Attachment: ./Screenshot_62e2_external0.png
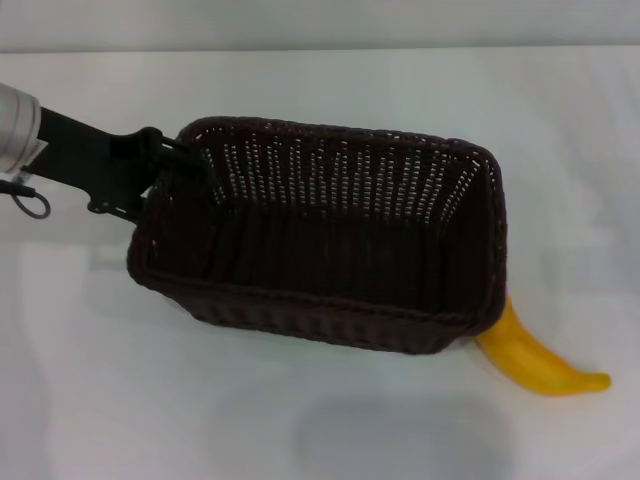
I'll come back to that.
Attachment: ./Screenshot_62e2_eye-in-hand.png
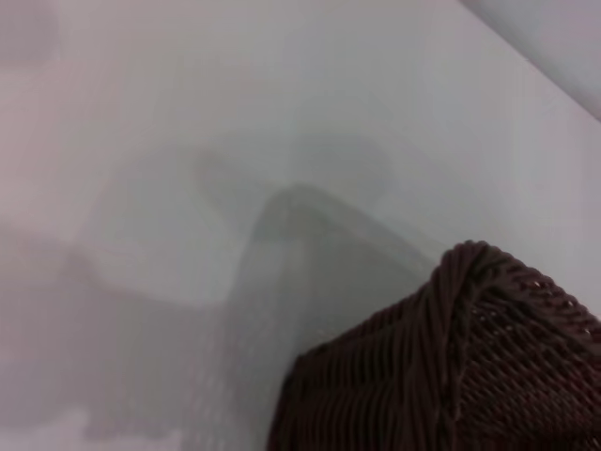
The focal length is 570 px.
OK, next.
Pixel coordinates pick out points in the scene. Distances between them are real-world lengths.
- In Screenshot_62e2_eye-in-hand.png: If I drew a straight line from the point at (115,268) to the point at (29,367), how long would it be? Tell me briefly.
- Around 43 millimetres, point to point.
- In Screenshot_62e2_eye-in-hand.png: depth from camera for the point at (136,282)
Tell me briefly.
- 213 millimetres from the camera.
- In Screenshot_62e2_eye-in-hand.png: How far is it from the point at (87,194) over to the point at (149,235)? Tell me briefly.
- Around 27 millimetres, point to point.
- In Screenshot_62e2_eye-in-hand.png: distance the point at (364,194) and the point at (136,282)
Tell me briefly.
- Estimated: 128 millimetres.
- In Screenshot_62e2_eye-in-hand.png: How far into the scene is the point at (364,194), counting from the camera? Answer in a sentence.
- It's roughly 292 millimetres from the lens.
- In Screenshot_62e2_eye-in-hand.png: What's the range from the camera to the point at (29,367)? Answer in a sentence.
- It's roughly 187 millimetres from the lens.
